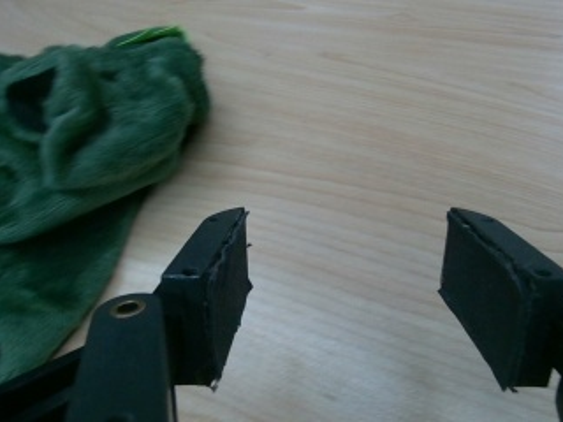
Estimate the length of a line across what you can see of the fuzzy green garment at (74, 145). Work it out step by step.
Real size ~ 11.8 cm
Edges: (74, 46), (74, 327)
Size in pixels = 327 - 46 = 281 px
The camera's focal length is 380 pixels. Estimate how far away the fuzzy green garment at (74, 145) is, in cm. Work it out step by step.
Depth = focal length * real size / size in pixels = 380 * 11.8 / 281 = 16.0 cm
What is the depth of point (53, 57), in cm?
16.1
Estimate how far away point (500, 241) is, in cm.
8.2
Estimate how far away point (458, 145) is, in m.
0.191
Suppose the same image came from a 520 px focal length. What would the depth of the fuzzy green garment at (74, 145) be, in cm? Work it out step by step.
Depth = focal length * real size / size in pixels = 520 * 11.8 / 281 = 21.8 cm
